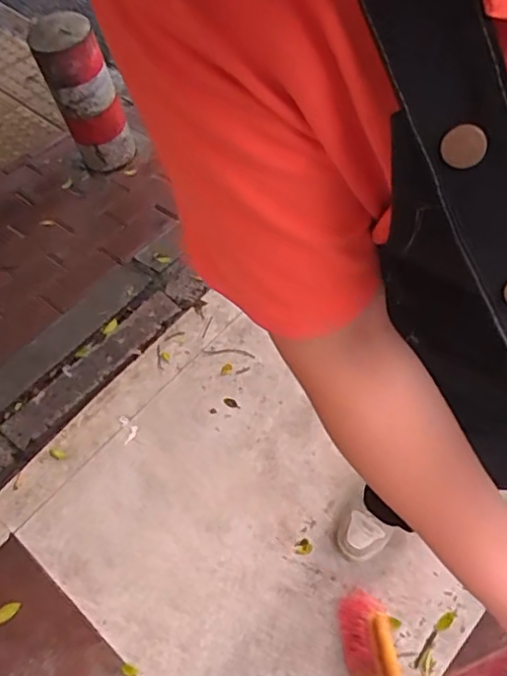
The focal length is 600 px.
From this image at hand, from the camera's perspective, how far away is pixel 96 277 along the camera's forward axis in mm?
1449

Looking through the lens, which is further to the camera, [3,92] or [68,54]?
[3,92]

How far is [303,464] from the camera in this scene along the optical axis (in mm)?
1220

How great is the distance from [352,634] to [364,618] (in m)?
0.04

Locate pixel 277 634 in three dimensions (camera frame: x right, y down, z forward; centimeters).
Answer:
(4.3, 52.4, 106.4)

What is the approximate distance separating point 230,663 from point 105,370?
0.63 metres

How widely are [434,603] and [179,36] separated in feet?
3.56

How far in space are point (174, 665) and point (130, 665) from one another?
0.245ft

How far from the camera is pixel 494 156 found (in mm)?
202

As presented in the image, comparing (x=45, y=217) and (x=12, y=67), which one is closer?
(x=45, y=217)

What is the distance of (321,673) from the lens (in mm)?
1035

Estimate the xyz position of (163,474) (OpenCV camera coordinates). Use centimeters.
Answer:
(-18.2, 27.6, 121.7)

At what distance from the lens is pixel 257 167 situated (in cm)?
24.4

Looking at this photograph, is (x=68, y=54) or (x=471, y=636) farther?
(x=68, y=54)

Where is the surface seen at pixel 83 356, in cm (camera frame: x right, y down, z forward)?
(-37.2, 4.0, 132.1)

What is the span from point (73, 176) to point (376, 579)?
1.25m

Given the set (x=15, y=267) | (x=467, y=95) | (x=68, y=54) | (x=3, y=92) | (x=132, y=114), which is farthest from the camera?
(x=3, y=92)

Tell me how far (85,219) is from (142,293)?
1.018ft

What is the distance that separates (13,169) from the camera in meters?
1.67

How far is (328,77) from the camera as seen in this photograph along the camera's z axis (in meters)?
0.21

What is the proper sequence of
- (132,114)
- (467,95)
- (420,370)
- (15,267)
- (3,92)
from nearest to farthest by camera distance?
1. (467,95)
2. (420,370)
3. (15,267)
4. (132,114)
5. (3,92)

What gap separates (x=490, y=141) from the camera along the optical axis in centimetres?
20.0

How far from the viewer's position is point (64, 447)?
125.7 cm
